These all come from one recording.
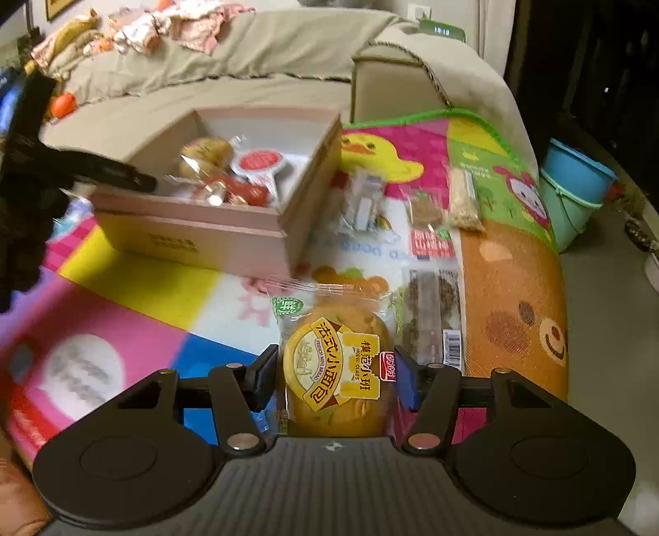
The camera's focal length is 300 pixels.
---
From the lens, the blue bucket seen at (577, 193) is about 799 millimetres away.
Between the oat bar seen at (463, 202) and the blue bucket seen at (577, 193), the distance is 934 millimetres.
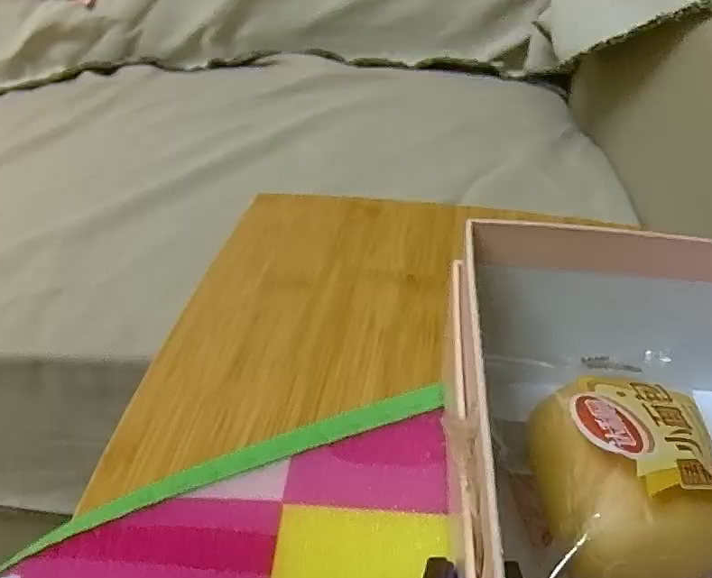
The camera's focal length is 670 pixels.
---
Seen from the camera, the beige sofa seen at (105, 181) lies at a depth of 568 millimetres.
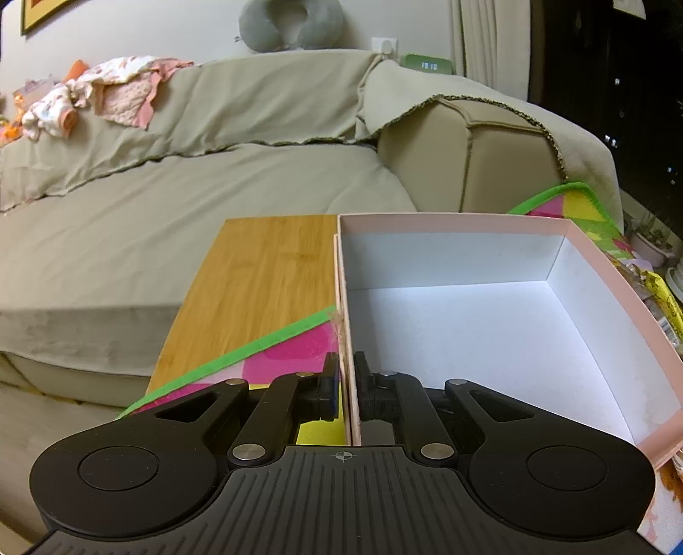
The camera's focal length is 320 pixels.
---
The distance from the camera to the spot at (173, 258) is 419 millimetres.
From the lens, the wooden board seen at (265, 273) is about 277 millimetres away.
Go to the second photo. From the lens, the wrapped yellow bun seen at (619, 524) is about 147 millimetres away.
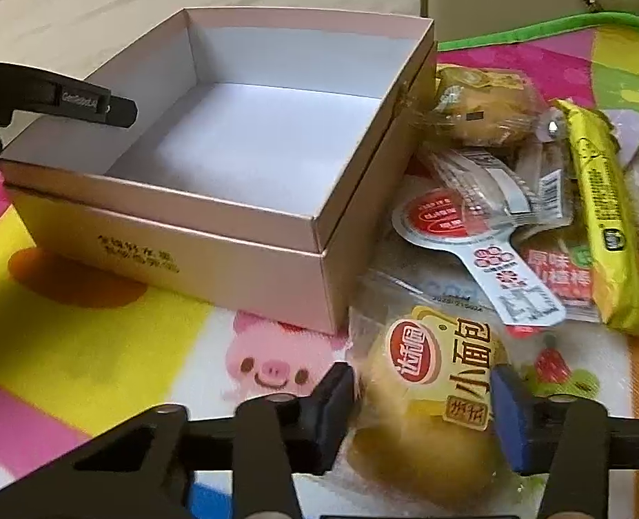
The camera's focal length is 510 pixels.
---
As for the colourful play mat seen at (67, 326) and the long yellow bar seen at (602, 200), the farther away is the colourful play mat.
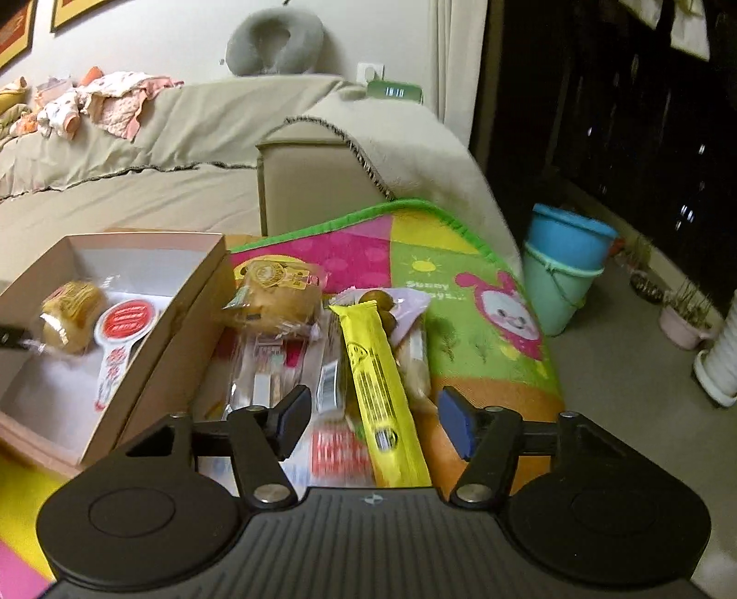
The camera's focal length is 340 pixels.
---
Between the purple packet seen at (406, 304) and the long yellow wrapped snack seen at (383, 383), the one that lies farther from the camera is the purple packet.
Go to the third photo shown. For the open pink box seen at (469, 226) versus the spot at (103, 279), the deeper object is the spot at (103, 279).
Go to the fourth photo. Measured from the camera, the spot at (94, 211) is 221 millimetres away.
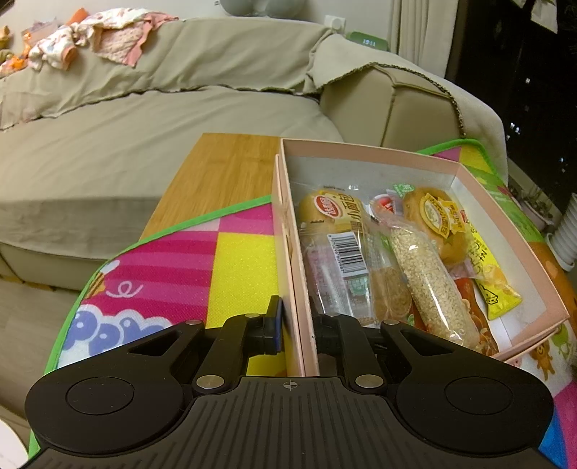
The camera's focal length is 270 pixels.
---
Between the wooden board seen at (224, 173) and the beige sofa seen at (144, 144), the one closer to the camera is the wooden board.
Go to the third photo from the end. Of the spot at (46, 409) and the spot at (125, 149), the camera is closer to the spot at (46, 409).
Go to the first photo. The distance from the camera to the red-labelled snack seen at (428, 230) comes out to 269 millimetres.
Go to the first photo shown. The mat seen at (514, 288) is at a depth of 229 millimetres.
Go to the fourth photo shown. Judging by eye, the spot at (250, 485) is 68 millimetres from the camera.
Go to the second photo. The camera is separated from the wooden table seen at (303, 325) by 283 millimetres.
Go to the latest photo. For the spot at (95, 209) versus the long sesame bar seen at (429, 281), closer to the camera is the long sesame bar seen at (429, 281).
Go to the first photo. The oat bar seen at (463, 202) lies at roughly 271 millimetres from the camera.
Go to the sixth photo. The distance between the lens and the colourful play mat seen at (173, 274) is 176 millimetres.
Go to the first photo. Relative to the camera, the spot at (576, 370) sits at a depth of 716 millimetres.
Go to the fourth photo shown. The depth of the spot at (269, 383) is 209 millimetres.
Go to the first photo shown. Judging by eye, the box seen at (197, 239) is 209 millimetres from the camera.
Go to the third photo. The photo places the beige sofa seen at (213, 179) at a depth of 596 millimetres.
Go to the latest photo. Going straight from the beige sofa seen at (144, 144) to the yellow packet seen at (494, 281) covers 593 millimetres.
